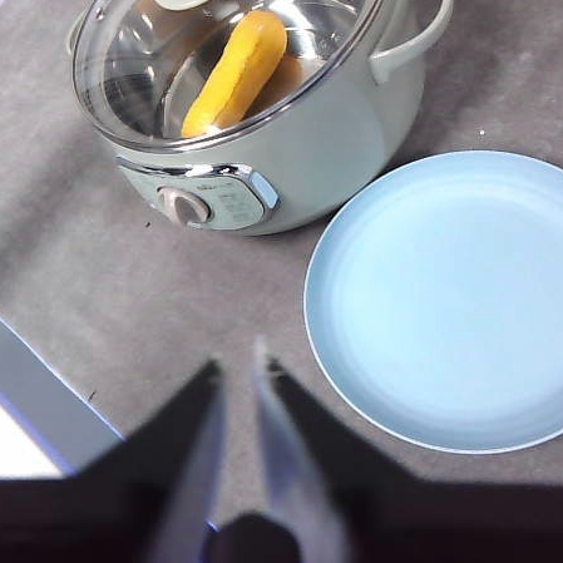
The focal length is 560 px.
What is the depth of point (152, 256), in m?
0.50
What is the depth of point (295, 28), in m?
0.48
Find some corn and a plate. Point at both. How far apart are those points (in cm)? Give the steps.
Corn: pixel (236, 73), depth ≈ 43.0 cm
Plate: pixel (472, 300), depth ≈ 36.7 cm
Difference across the image ≈ 22.8 cm
Depth difference = 43.0 − 36.7 = 6.3 cm
Distance = √(difference across the image² + depth difference²) = √(22.8² + 6.3²) = 23.7 cm
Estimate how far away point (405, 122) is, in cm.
40.2
